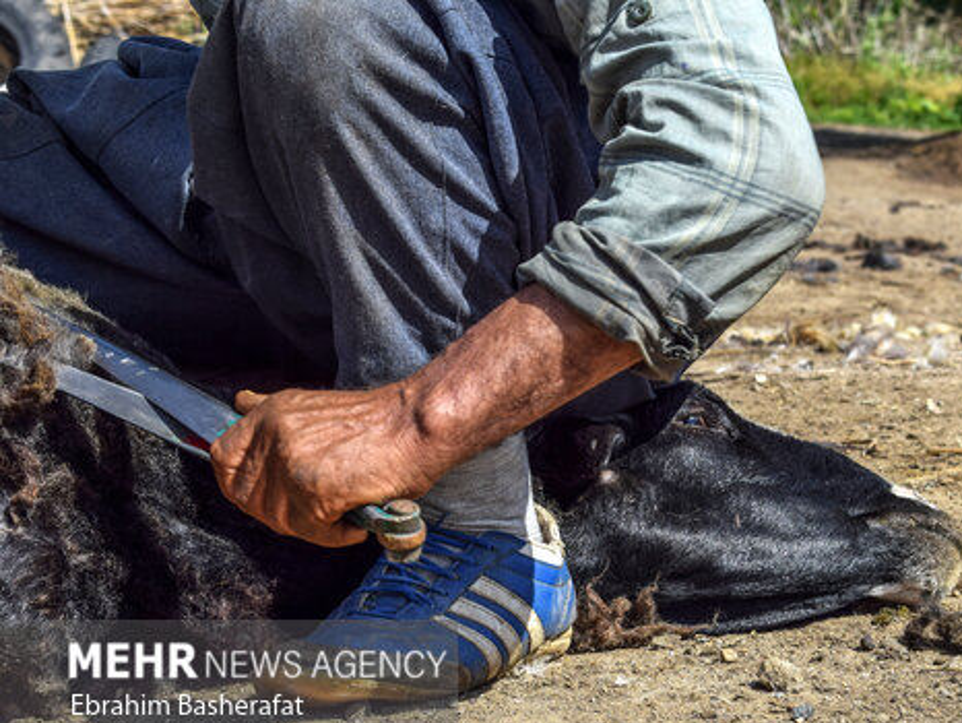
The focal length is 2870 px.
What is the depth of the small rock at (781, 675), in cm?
215.0
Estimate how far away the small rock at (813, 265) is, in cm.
582.4
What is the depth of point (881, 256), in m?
5.898
